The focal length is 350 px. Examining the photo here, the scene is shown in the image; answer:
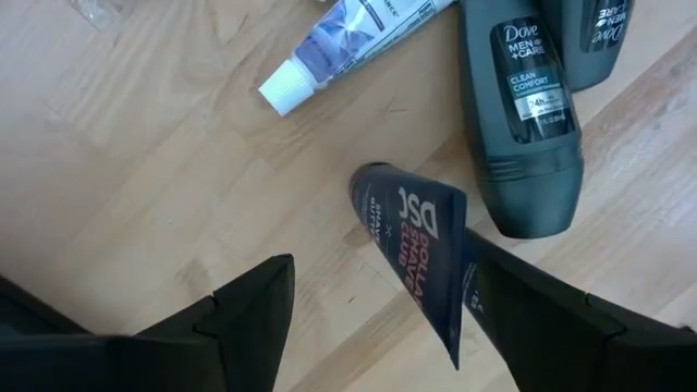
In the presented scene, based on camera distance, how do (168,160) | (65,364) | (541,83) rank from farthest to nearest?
(168,160) → (541,83) → (65,364)

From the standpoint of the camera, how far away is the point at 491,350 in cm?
21.9

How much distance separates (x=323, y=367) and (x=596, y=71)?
8.15 inches

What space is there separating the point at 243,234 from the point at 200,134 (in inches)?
2.07

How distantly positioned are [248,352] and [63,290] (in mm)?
162

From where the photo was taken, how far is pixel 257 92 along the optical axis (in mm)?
160

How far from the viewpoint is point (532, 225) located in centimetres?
15.7

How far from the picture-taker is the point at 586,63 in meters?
0.152

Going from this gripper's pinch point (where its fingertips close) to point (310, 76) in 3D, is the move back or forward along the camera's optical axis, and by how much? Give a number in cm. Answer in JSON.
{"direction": "forward", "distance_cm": 3.1}

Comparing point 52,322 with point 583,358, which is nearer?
point 583,358

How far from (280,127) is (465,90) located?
0.086 metres

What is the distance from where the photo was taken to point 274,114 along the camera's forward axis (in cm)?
16.4

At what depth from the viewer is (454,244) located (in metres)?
0.089

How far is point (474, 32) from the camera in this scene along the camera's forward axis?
146 mm

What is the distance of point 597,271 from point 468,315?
83 millimetres

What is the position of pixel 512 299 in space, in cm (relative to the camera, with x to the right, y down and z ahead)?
(3.9, 2.4, 8.5)

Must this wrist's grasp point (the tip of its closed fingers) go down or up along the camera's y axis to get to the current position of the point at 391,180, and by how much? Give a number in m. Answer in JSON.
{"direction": "up", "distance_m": 0.026}

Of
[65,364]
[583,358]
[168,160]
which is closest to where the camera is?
[65,364]

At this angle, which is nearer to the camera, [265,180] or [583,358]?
[583,358]

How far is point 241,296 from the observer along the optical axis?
7.4cm

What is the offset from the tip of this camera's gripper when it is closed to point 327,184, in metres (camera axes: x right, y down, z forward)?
(-0.022, -0.027, 0.067)

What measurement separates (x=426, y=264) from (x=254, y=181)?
103 mm

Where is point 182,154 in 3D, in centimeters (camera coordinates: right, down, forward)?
(-7.9, -2.1, 16.4)

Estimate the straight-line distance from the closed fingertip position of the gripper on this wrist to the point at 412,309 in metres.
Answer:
0.107

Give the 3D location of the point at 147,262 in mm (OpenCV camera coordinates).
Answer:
(-103, 32, 176)

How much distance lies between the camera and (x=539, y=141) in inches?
5.59

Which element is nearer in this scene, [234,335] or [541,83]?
[234,335]
